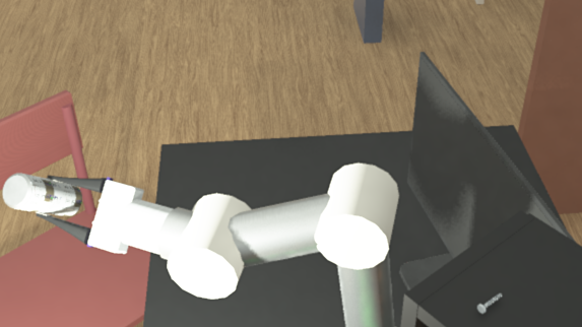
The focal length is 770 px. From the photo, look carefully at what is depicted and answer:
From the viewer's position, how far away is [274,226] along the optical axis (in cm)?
105.3

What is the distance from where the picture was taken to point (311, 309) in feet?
4.90

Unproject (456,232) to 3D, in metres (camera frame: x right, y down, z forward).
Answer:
(0.308, 0.128, 1.437)

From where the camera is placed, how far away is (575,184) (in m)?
2.68

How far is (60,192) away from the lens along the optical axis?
1.21 m

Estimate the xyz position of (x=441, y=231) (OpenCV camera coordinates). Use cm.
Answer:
(29.4, 13.2, 151.1)

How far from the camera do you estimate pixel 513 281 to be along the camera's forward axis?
0.64 m

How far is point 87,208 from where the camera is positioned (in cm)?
212.7

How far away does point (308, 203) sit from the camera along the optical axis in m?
1.06

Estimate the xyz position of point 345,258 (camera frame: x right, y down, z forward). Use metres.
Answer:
(0.075, 0.130, 1.059)

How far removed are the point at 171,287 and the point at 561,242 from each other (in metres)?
1.00

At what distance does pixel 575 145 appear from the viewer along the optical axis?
2.57m

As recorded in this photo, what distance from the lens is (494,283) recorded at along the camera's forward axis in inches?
25.16
